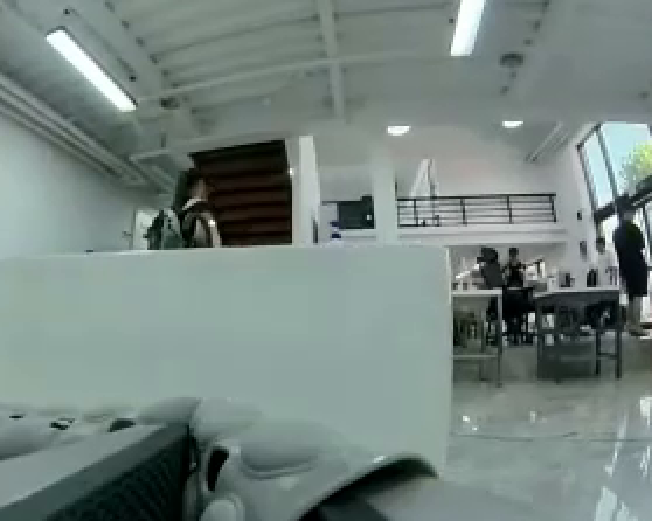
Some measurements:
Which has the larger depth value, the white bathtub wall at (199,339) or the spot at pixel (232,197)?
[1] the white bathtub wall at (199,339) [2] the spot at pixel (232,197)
[2] the spot at pixel (232,197)

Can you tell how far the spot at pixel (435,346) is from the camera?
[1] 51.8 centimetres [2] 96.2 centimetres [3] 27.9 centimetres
[1] 51.8 centimetres

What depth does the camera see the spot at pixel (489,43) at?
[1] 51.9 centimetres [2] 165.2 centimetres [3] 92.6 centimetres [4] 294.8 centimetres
[4] 294.8 centimetres

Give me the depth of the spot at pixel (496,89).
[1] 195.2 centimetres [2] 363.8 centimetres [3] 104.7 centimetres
[2] 363.8 centimetres

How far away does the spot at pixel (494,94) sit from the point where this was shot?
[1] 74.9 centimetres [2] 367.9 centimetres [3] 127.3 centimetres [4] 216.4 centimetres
[2] 367.9 centimetres

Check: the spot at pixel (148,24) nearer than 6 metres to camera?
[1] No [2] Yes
[2] Yes

